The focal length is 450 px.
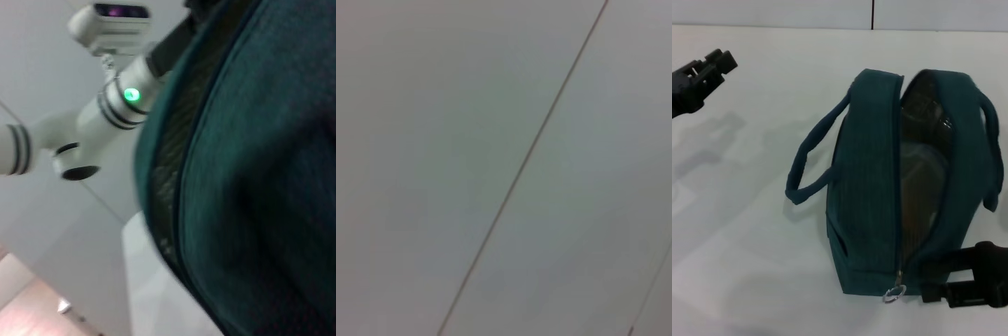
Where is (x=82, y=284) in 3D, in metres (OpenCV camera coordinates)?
(-0.296, 0.402, 1.567)

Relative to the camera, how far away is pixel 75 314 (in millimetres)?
1841

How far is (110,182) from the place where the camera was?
56.81 inches

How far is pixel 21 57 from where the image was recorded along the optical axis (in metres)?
1.324

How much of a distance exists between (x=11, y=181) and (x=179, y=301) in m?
1.109

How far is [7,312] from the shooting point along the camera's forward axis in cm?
287.6

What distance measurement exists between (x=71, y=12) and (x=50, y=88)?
0.226 metres

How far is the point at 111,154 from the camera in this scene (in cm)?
141.3

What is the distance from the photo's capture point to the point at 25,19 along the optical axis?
50.69 inches

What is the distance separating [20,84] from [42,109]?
0.095 metres

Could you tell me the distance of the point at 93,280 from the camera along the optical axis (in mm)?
1562

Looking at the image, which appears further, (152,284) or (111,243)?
(111,243)

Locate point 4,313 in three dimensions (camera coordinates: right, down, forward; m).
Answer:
(-1.048, 0.929, 2.916)

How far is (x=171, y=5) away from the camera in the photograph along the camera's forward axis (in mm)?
1271

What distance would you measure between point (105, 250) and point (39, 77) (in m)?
0.597

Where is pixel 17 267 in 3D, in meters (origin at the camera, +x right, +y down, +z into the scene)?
(-1.115, 0.738, 3.374)

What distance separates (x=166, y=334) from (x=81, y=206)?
3.533 ft

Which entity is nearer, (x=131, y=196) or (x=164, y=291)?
(x=164, y=291)

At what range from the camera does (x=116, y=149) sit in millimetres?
1408

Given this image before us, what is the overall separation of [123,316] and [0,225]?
53.3 cm

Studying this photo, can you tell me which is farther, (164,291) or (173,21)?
(173,21)
